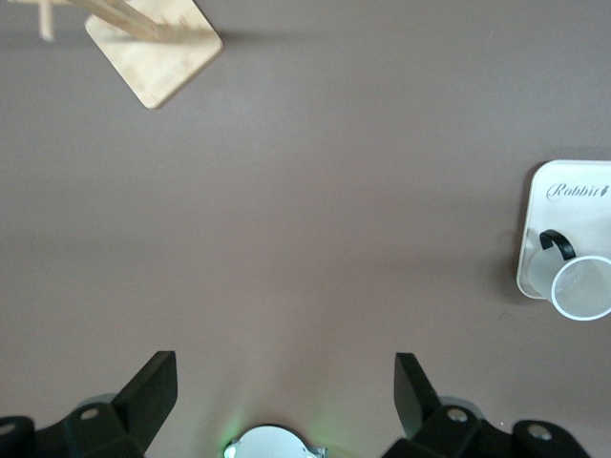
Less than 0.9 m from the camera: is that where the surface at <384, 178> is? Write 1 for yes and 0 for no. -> 1
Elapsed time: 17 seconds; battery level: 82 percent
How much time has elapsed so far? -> 17 seconds
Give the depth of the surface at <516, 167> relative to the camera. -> Around 0.565 m.
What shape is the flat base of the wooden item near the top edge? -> square with rounded corners
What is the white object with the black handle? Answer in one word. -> mug
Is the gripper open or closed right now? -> open
